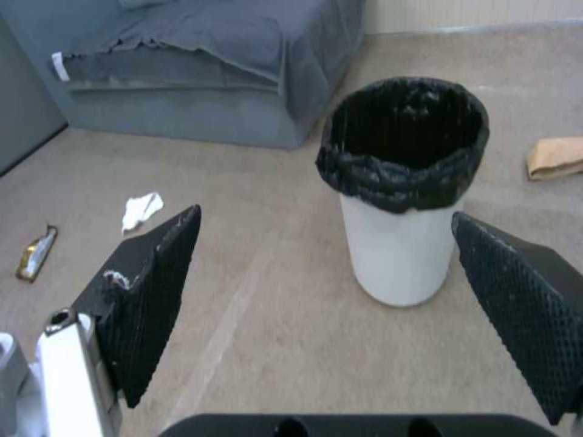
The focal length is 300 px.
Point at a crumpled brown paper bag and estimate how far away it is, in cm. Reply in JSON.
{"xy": [555, 157], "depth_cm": 67.7}
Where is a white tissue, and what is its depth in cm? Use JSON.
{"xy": [141, 210], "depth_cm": 97.5}
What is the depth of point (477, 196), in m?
0.713
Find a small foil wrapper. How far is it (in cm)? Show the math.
Pixel: (36, 254)
Edges: (27, 247), (46, 257)
Size in pixels = sqrt((46 - 27)^2 + (257 - 247)^2) = 21 px
Physical size: about 6.6 cm
Depth = focal length * physical size / size in pixels = 300 * 6.6 / 21 = 94.3 cm
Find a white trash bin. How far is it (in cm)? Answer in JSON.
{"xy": [398, 258], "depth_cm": 50.9}
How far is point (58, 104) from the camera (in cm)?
156.7
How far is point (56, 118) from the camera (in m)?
1.604
